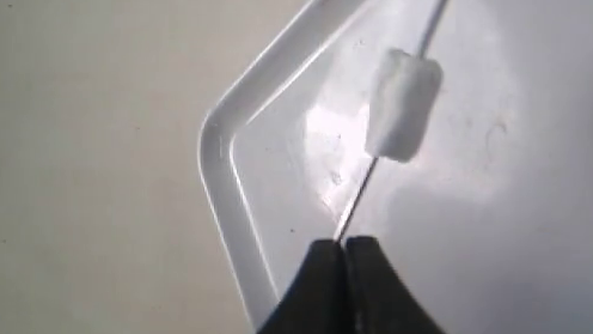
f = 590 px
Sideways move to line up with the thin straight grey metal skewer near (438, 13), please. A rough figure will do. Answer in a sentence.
The horizontal offset in the image from the tool tip to the thin straight grey metal skewer near (438, 13) is 4 cm right.
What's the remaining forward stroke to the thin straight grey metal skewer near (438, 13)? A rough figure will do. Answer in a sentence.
The approach depth from the fingertips to the thin straight grey metal skewer near (438, 13) is about 12 cm.
